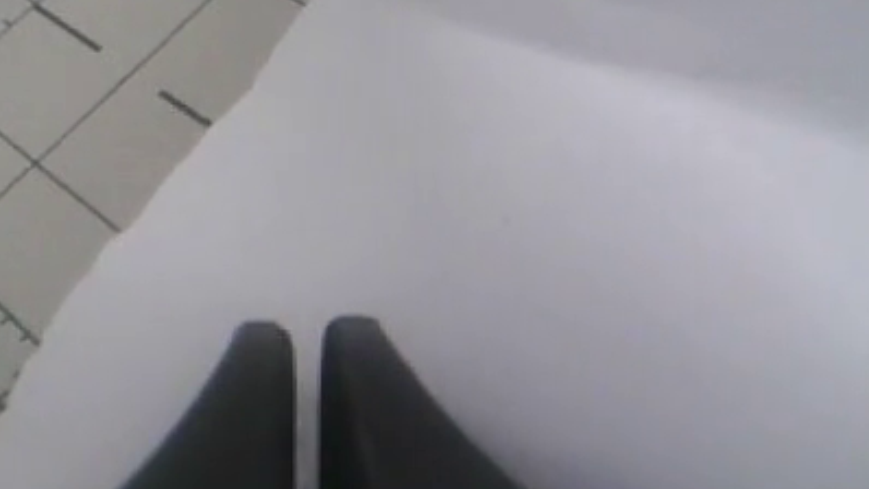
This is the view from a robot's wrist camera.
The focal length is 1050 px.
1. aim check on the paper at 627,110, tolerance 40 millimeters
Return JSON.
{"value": false}
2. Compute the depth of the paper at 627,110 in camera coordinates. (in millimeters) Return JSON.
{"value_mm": 154}
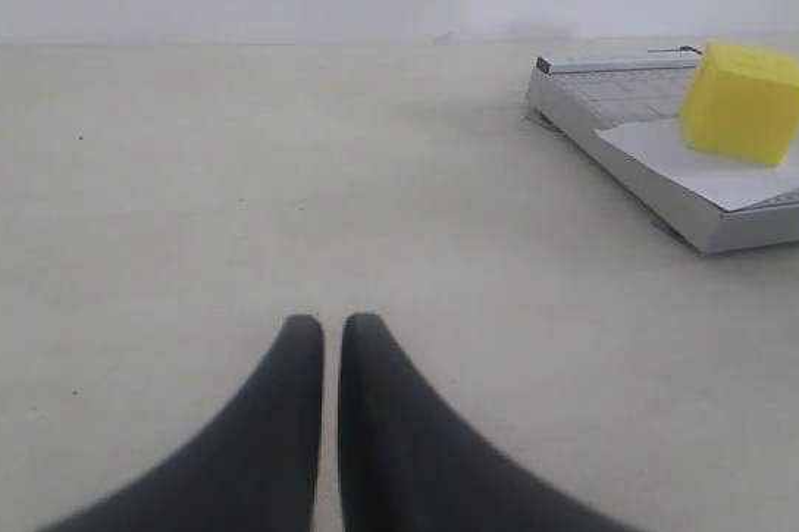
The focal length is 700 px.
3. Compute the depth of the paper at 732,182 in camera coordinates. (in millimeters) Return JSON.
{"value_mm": 473}
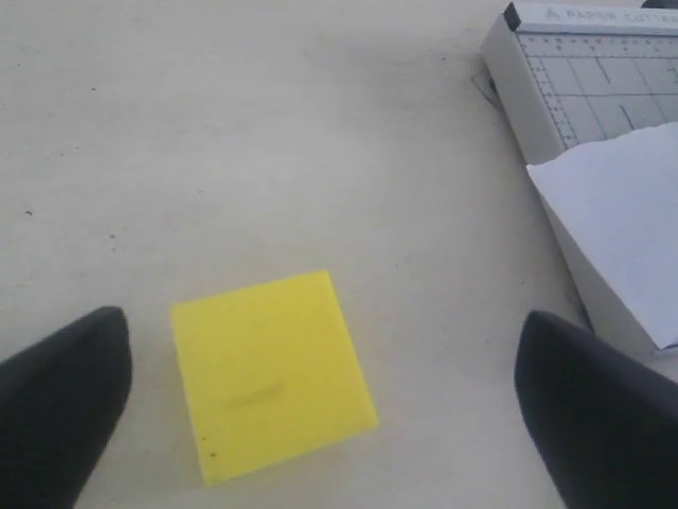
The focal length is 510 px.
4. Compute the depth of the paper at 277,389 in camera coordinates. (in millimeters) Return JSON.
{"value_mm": 178}
